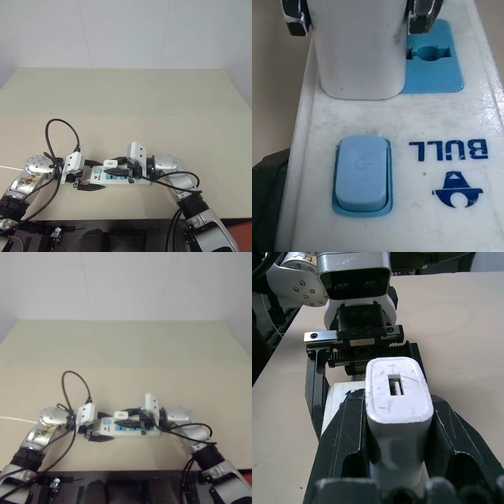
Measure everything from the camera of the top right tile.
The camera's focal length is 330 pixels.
Could you tell me the width of the switch seen at [362, 176], in inches?

0.5 inches

